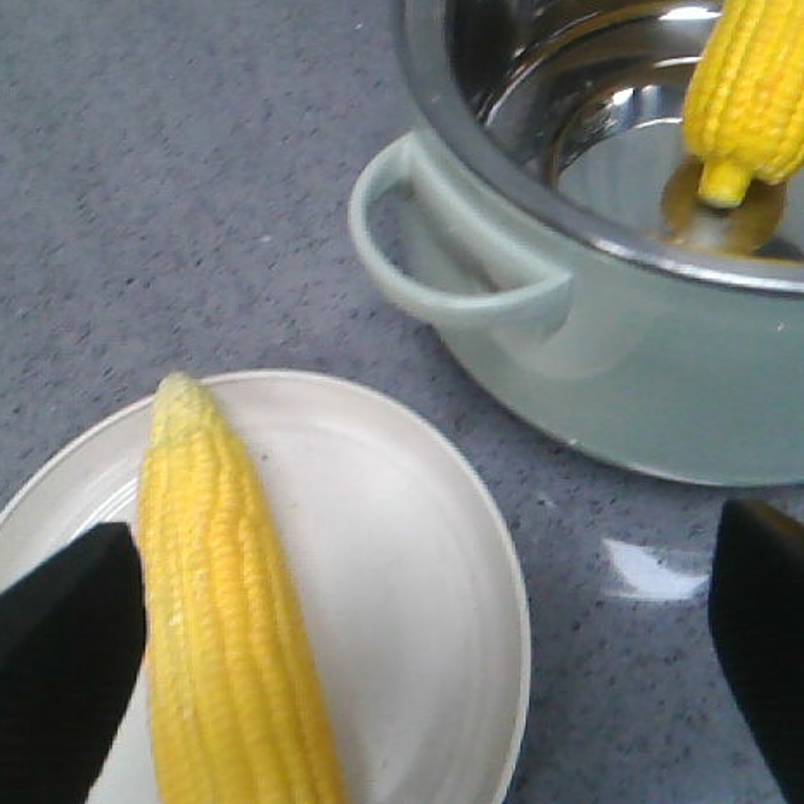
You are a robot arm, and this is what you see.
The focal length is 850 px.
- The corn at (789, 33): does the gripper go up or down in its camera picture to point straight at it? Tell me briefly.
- Up, toward the corn at (789, 33).
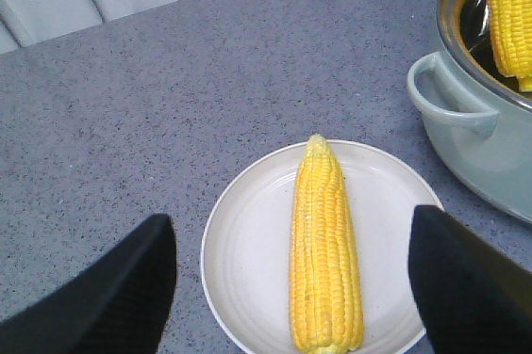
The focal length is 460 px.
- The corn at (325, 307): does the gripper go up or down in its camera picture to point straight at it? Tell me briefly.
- Down, toward the corn at (325, 307).
